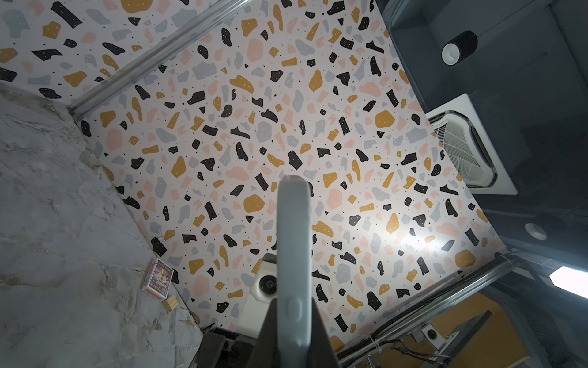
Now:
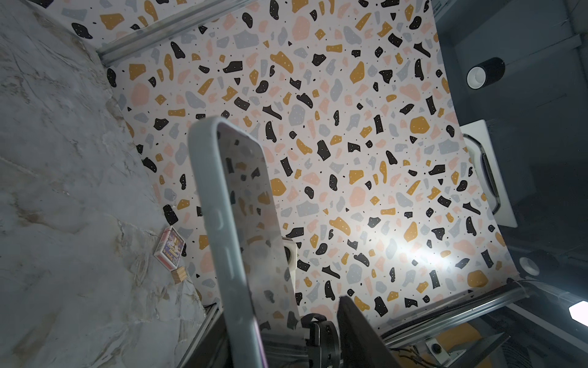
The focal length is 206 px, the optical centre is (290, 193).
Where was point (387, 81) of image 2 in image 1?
[345, 83]
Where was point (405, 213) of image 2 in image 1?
[384, 206]
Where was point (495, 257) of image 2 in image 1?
[479, 234]
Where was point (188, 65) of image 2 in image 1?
[154, 103]
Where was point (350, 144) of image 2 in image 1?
[320, 149]
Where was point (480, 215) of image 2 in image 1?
[458, 195]
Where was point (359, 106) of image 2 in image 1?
[322, 112]
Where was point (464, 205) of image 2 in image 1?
[441, 189]
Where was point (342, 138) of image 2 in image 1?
[311, 145]
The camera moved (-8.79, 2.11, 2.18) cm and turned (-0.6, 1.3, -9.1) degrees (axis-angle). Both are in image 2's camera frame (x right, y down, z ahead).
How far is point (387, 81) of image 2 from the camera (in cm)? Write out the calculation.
Match in image 1: (345, 83)
Lens distortion: small, but non-square pixels can throw off triangulation
Depth ≈ 64.4 cm
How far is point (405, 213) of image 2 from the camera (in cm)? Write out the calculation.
Match in image 1: (384, 206)
Lens distortion: small
Corrected for the turn = (384, 206) rotated by (0.6, -1.3, 9.1) degrees = (375, 218)
Parallax in x = 375 - 405 = -30 px
Pixels from centre = 375 - 290 = 85 px
Depth = (focal length * move right - pixels from centre * move ahead) / parallax = (206 * (-8.79) - 85 * 2.18) / (-30) = (-1810.74 - 185.3) / (-30) = -1996.04 / (-30) = 66.5 cm
